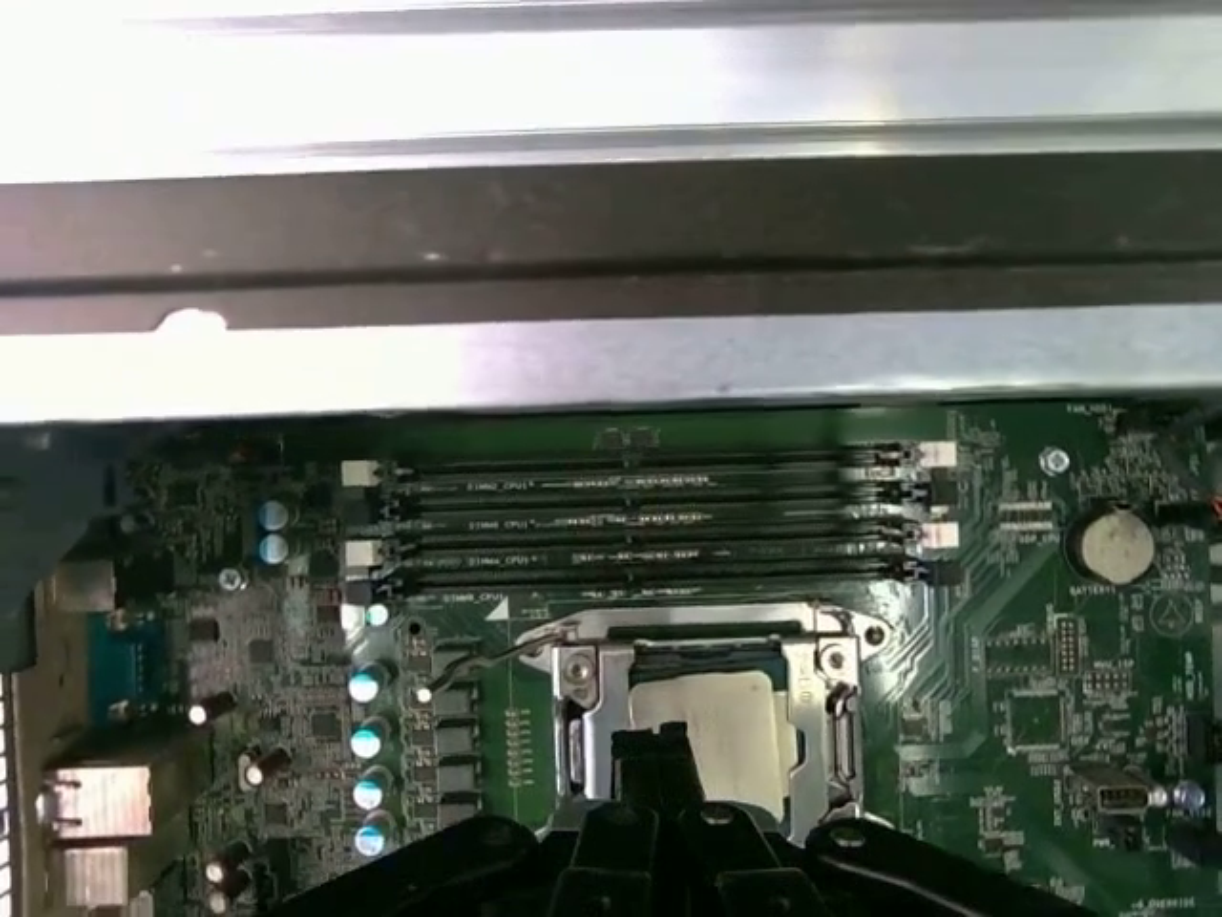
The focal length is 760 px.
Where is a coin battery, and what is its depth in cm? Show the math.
Position in the image: (1112, 545)
Edges: (1080, 515), (1141, 576)
Size in pixels = sqrt((1141 - 1080)^2 + (576 - 515)^2) = 86 px
Real size ≈ 2.2 cm
Depth = focal length * real size / size in pixels = 760 * 2.2 / 86 = 19.4 cm
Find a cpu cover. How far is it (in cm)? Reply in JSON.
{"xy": [583, 698], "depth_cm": 20.4}
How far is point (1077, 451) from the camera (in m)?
0.209
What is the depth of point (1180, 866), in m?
0.210
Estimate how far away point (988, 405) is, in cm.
20.8
